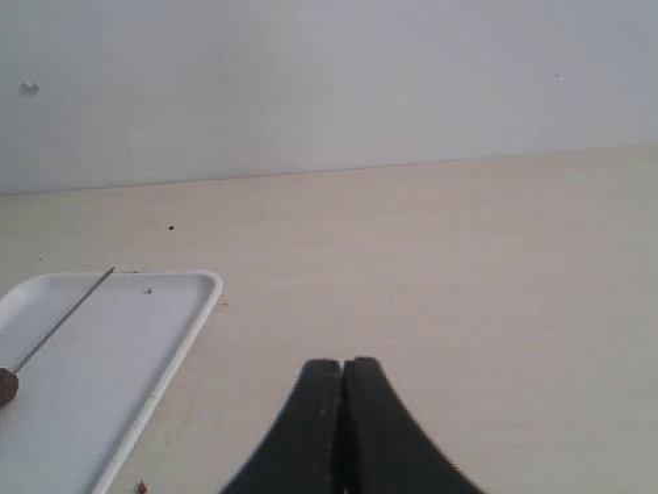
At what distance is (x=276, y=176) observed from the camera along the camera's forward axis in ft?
2.258

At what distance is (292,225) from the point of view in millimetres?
593

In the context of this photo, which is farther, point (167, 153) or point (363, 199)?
point (167, 153)

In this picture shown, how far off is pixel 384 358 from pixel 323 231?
17.6 cm

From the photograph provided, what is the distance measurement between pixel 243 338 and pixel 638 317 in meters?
0.266

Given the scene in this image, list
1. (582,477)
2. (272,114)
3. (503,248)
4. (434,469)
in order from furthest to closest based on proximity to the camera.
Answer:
(272,114)
(503,248)
(582,477)
(434,469)

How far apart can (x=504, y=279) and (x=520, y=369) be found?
97 millimetres

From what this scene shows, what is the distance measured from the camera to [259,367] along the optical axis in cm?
43.1

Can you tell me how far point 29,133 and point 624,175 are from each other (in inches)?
24.02

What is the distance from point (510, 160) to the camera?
65.5cm

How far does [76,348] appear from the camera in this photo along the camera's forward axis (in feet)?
1.536

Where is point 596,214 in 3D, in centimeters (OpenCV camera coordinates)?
(22.5, -2.7, 54.6)

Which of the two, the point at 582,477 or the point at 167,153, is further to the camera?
the point at 167,153

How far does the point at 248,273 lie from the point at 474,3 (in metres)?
0.317

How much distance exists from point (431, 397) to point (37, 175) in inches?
21.62

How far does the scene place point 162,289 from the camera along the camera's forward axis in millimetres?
521

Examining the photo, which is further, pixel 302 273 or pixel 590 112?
pixel 590 112

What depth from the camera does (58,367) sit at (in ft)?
1.486

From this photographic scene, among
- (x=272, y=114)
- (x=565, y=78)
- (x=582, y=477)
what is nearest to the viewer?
(x=582, y=477)

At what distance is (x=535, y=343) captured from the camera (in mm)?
421

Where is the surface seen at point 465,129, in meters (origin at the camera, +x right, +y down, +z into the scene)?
(0.139, -0.119, 0.653)

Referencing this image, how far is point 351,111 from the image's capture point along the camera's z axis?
2.148 ft

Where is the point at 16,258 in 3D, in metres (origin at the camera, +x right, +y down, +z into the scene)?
(-0.286, 0.010, 0.599)
